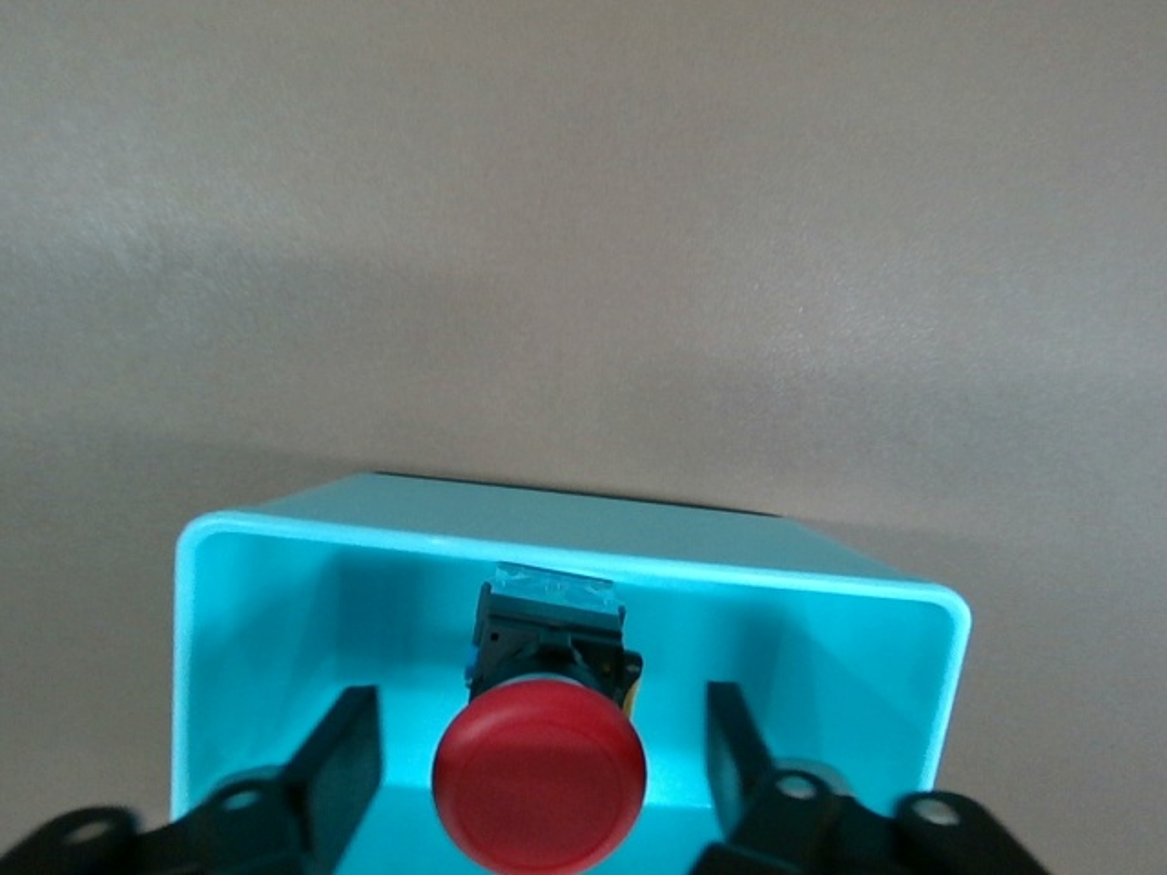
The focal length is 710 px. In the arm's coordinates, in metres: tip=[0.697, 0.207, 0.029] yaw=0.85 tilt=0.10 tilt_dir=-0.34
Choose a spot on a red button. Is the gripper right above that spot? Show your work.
Red button: at (540, 775)
Going straight down, the gripper lands at: (544, 712)
Gap right in the image ~ 0.000 m
Gap up in the image ~ 0.013 m, ignoring height (the point only appears below the landing spot because of the viewpoint)
Image right, in the arm's axes = (cos(yaw), sin(yaw)) = (cos(0.85), sin(0.85)) = (0.660, 0.751)
Image up, in the arm's axes = (-sin(yaw), cos(yaw)) = (-0.751, 0.660)
Move = gap right * image right + gap up * image up = 0.000 * (0.660, 0.751) + 0.013 * (-0.751, 0.660) = (-0.010, 0.009) m
Target = tip + move = (0.697, 0.207) + (-0.010, 0.009) = (0.687, 0.216) m
Length of the move = sqrt((-0.010)**2 + 0.009**2) = 0.013 m
Lined up (within 0.02 m)? 0.013 < 0.02, so yes
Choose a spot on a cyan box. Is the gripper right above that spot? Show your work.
Cyan box: at (547, 529)
Going straight down, the gripper lands at: (544, 712)
Gap right in the image ~ 0.002 m
Gap up in the image ~ 0.048 m
Image right, in the arm's axes = (cos(yaw), sin(yaw)) = (cos(0.85), sin(0.85)) = (0.660, 0.751)
Image up, in the arm's axes = (-sin(yaw), cos(yaw)) = (-0.751, 0.660)
Move = gap right * image right + gap up * image up = 0.002 * (0.660, 0.751) + 0.048 * (-0.751, 0.660) = (-0.035, 0.033) m
Target = tip + move = (0.697, 0.207) + (-0.035, 0.033) = (0.662, 0.240) m
Length of the move = sqrt((-0.035)**2 + 0.033**2) = 0.048 m
Lined up (within 0.02 m)? 0.048 >= 0.02, so no
